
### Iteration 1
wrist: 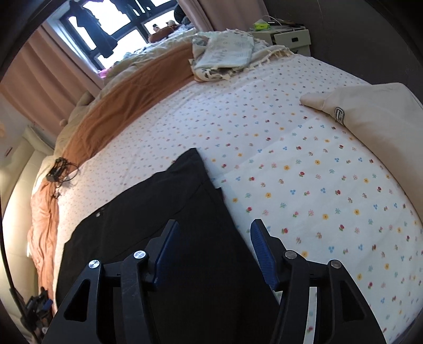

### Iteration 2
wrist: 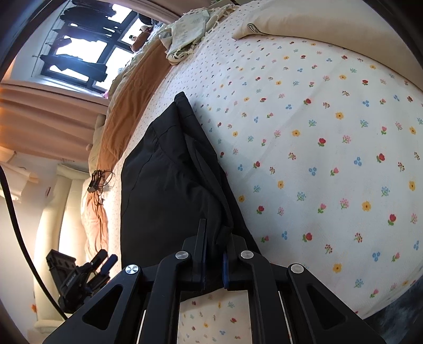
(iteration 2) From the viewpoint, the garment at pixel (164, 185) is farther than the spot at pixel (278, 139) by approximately 5.6 cm.

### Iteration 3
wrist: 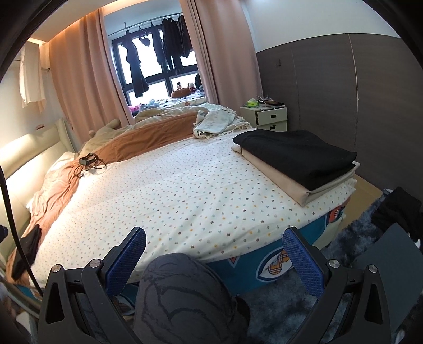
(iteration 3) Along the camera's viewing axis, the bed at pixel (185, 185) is 55.2 cm out.
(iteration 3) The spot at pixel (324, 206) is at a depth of 36.1 cm.
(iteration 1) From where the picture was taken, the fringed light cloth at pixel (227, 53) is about 45.1 cm away.
